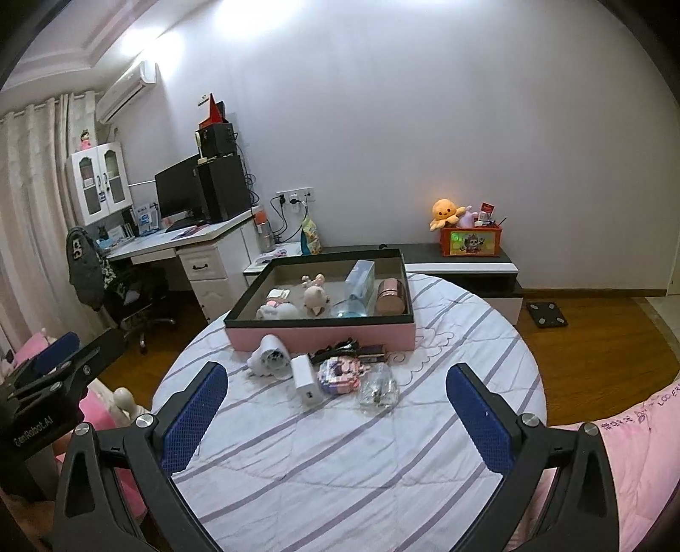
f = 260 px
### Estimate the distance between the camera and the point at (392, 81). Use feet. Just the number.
3.5

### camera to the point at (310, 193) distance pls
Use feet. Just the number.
5.0

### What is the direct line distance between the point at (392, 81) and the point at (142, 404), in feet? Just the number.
7.7

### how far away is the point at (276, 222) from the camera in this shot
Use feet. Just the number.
5.4

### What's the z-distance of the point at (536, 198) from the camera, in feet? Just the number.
3.8

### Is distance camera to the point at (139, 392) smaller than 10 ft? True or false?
True

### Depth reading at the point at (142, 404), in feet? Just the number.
3.8

